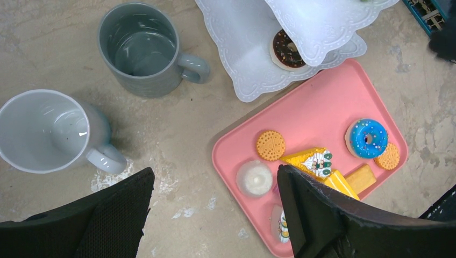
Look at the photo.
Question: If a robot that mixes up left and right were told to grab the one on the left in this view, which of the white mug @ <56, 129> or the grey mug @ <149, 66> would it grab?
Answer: the grey mug

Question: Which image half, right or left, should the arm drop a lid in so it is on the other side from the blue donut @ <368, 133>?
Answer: left

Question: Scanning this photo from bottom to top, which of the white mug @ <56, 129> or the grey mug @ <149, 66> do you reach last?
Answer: the grey mug

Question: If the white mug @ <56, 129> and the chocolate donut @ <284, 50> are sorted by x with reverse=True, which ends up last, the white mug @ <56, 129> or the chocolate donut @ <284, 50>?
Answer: the white mug

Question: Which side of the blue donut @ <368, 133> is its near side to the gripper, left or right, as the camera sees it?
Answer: left

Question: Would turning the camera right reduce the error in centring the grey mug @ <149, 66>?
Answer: no

